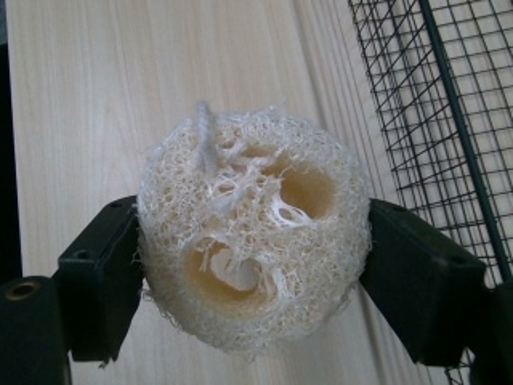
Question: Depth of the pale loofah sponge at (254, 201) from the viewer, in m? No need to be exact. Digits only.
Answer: 0.07

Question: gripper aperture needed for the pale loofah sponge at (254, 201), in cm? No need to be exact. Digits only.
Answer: 5

